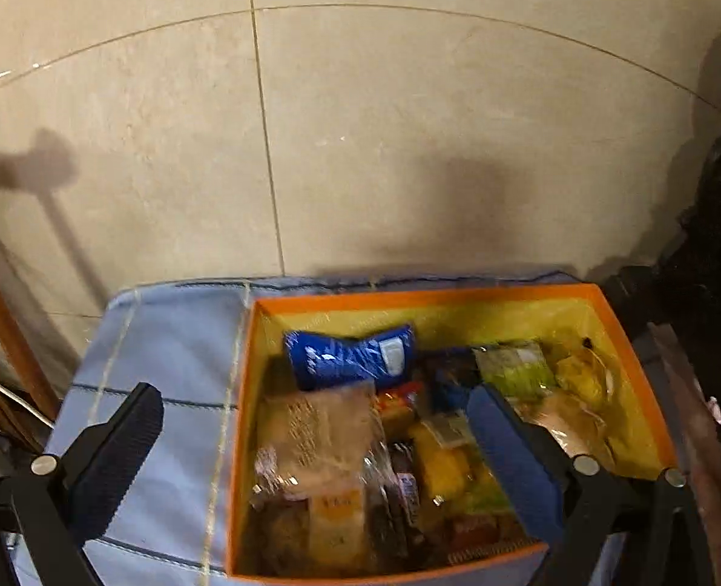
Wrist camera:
Relative to the camera, the surface at x=166, y=60 sits at a depth of 25.2 cm.
Relative to the camera, the surface at x=593, y=190 sits at a depth of 35.7 cm.
Relative to the camera, the surface at x=163, y=472 sits at a depth of 29.8 cm.
Relative to the camera, the surface at x=270, y=10 sits at a depth of 23.2 cm.
Relative to the camera, the surface at x=119, y=362 sits at a depth of 38.0 cm.
